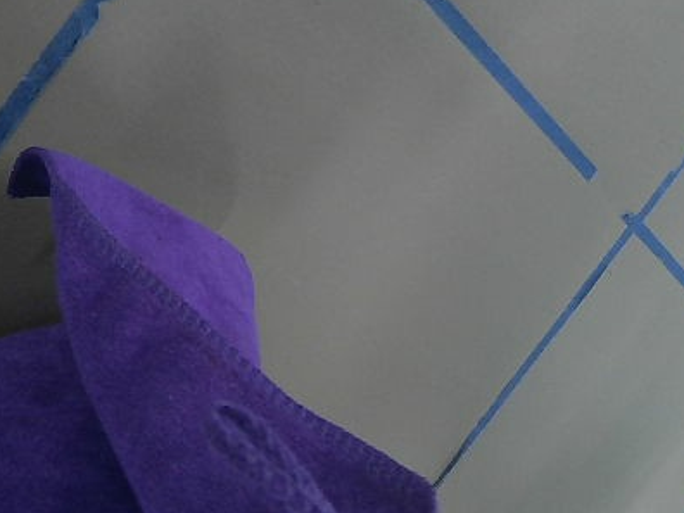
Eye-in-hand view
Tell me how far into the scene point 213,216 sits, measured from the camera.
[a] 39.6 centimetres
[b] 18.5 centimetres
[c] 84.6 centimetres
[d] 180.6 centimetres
[a] 39.6 centimetres
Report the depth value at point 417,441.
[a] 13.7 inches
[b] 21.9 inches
[b] 21.9 inches
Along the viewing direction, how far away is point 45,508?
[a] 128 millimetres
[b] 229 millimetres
[b] 229 millimetres
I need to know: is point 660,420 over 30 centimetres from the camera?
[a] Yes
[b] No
[a] Yes
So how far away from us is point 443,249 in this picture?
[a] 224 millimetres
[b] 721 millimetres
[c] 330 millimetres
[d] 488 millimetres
[d] 488 millimetres
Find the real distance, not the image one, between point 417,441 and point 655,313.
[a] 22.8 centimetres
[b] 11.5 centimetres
[a] 22.8 centimetres
